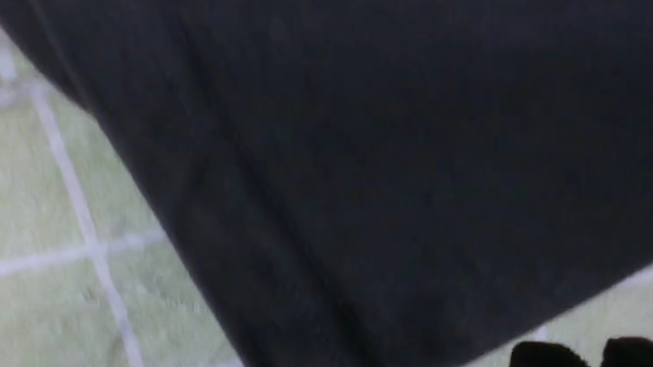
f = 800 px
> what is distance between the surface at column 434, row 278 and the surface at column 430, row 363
2.5 cm.
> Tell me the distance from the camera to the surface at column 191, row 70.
15.7 cm.
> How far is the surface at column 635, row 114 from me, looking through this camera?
17.5 cm.
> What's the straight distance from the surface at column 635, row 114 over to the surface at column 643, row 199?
2.1 cm.
